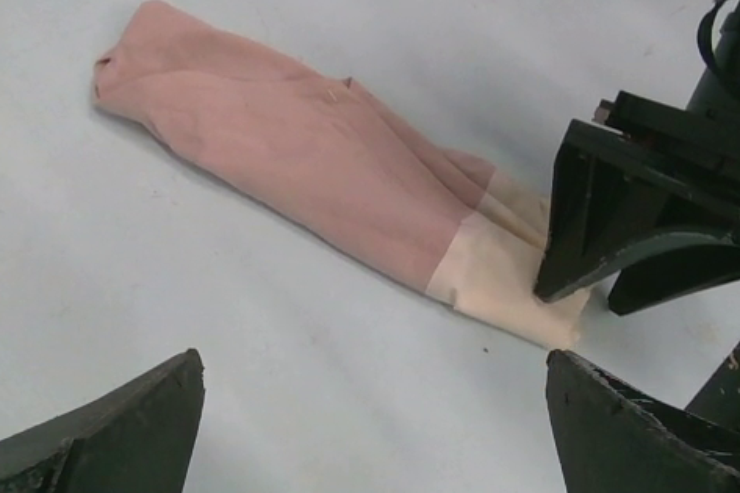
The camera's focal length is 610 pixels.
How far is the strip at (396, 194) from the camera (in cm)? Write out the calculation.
Physical span ≈ 29.0 cm
Edges: (121, 34), (585, 304)
Span in pixels = √((585 − 121)² + (304 − 34)²) = 537 px
Depth = focal length × physical span ÷ span in pixels = 610 × 29.0 ÷ 537 = 32.9 cm
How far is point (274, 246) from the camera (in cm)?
30.7
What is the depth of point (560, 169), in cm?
27.3
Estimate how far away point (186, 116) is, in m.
0.32
